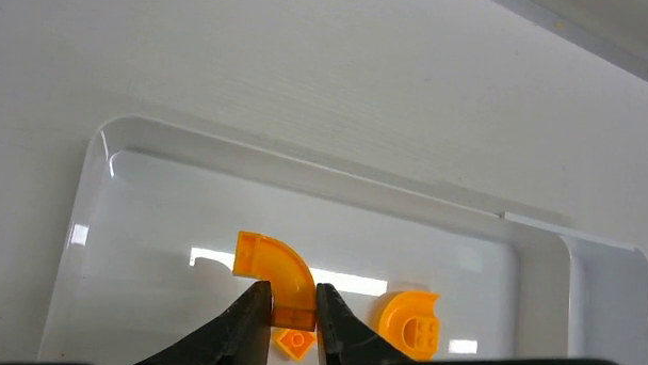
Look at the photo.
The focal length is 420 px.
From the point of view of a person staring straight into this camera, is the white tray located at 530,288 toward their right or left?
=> Left
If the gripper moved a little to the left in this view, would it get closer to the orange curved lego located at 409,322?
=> No
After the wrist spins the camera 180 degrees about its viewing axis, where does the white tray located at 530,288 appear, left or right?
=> Left
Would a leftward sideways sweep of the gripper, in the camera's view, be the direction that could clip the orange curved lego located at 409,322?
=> No
